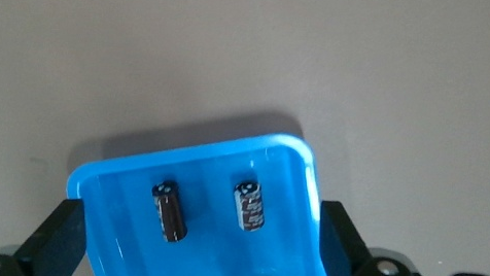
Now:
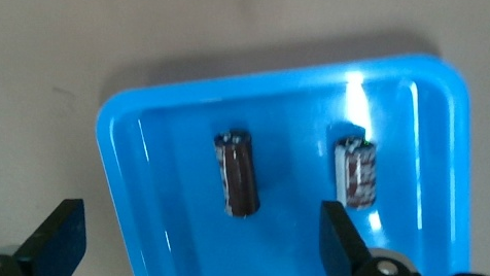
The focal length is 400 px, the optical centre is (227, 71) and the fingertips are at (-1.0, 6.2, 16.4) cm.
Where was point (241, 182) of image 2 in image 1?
[173, 218]
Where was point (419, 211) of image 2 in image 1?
[295, 229]
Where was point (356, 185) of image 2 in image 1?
[249, 215]
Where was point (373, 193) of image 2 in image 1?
[261, 219]
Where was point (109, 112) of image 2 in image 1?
[76, 178]
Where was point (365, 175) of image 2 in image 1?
[254, 209]
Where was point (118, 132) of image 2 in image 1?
[84, 190]
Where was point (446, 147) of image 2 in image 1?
[305, 190]
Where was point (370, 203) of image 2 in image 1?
[259, 226]
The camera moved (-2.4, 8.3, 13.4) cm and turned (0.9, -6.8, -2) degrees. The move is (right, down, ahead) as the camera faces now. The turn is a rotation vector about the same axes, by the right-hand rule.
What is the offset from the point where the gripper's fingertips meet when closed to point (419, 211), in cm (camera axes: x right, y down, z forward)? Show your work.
In image 1: (295, 229)
Lens distortion: small
With the camera's turn undone = (295, 229) rotated by (-0.9, 6.8, 2) degrees = (340, 244)
Disparity in x = 340 - 419 = -79 px
Pixels from centre = 340 - 227 = 113 px
Depth = (focal length * move right - pixels from centre * move ahead) / disparity = (400 * (-2.4) - 113 * 13.4) / (-79) = (-960 - 1514.2) / (-79) = -2474.2 / (-79) = 31.3 cm
Right of the camera: about 15.2 cm
Down from the camera: about 11.1 cm
From the fingertips = (right, down, depth) - fingertips = (15.2, 11.1, 31.3) - (-1.0, 6.2, 16.4) = (16.2, 4.9, 14.9) cm
Between the fingers? no
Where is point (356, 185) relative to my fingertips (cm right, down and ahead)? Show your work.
In image 1: (249, 215)
Lens distortion: small
With the camera's turn undone = (249, 215) rotated by (-0.9, 6.8, 2) degrees = (292, 226)
Disparity in x = 292 - 356 = -64 px
Pixels from centre = 292 - 227 = 65 px
Depth = (focal length * move right - pixels from centre * move ahead) / disparity = (400 * (-2.4) - 65 * 13.4) / (-64) = (-960 - 871) / (-64) = -1831 / (-64) = 28.6 cm
Right of the camera = (x - centre x) * depth / focal length = (356 - 227) * 28.6 / 400 = 9.2 cm
Down from the camera = (y - centre y) * depth / focal length = (185 - 71) * 28.6 / 400 = 8.2 cm
From the fingertips = (right, down, depth) - fingertips = (9.2, 8.2, 28.6) - (-1.0, 6.2, 16.4) = (10.2, 2.0, 12.2) cm
Between the fingers? no
